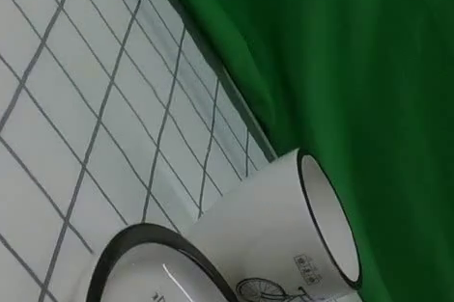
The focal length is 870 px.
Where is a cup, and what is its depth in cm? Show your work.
Location: (273, 234)
Edge pixels: (241, 182), (317, 301)
Size in the image = √((317 - 241)² + (301 - 182)²) = 141 px
Actual size ≈ 7.0 cm
Distance = focal length × actual size / size in the image = 870 × 7.0 / 141 = 43.2 cm
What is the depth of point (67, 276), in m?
0.34
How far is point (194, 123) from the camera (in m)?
0.55
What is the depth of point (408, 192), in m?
0.73
